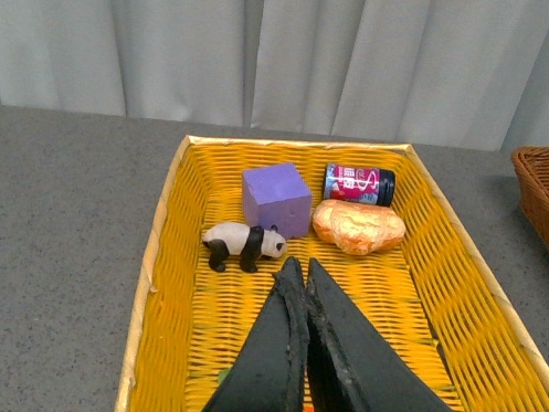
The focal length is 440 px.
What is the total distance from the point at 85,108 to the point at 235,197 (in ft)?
1.070

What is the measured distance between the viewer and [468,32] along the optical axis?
58.2cm

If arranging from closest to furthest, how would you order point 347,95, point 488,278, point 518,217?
point 488,278
point 518,217
point 347,95

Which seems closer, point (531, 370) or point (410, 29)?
point (531, 370)

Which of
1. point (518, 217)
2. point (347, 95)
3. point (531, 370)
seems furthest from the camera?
point (347, 95)

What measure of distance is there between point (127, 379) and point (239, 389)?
0.762 ft

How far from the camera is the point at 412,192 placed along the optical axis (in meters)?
0.500

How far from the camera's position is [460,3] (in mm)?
562

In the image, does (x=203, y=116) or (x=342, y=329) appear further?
(x=203, y=116)

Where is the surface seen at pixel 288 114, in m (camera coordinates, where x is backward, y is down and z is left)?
(-0.672, -0.140, -0.021)

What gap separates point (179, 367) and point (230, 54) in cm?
43.8

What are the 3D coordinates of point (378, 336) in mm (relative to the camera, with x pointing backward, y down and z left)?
(-77, 22, -18)

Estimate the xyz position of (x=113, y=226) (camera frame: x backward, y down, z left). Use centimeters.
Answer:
(-47.9, 2.3, 17.8)

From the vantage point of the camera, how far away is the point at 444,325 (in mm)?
393

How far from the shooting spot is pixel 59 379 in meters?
0.338

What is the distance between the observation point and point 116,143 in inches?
24.38

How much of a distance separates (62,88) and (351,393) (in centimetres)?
71.1

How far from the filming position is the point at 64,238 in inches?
18.15

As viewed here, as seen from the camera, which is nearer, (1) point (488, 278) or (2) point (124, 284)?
(1) point (488, 278)

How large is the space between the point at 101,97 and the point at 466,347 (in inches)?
23.21

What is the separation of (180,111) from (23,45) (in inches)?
9.62

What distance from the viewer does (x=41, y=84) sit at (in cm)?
65.4

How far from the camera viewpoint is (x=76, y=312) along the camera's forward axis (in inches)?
15.29
